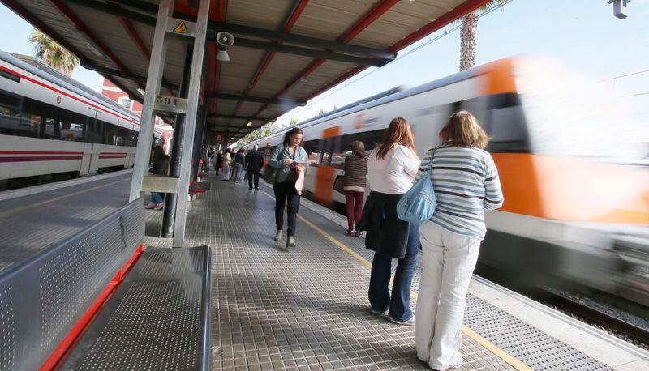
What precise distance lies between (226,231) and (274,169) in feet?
5.03

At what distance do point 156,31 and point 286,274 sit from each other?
11.2 feet

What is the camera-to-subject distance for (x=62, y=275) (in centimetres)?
164

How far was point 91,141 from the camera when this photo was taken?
40.2 ft

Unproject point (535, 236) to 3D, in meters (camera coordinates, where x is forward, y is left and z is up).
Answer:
(4.07, -2.45, -0.60)

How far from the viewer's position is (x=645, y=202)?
13.3 feet

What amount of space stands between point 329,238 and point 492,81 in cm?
332

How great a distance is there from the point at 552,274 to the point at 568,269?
16 cm

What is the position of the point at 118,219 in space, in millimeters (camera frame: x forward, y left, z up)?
(2631, 1546, -252)

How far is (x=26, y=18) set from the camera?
6496 millimetres

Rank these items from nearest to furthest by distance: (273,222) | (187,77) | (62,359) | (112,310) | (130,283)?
(62,359)
(112,310)
(130,283)
(187,77)
(273,222)

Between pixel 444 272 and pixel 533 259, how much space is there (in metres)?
2.50

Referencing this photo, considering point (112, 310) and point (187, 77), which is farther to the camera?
point (187, 77)

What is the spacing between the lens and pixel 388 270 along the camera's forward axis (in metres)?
2.92

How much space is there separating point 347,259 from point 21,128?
839 centimetres

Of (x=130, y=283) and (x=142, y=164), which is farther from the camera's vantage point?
(x=142, y=164)

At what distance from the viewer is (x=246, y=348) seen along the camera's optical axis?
2350 mm

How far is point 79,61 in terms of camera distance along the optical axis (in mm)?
9156

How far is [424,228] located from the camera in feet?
7.86

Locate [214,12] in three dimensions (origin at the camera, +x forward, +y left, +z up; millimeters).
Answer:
(5816, 1820, 2868)

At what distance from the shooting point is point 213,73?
31.9 feet

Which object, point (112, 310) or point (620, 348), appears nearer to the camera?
point (112, 310)

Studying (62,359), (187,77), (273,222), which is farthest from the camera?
(273,222)
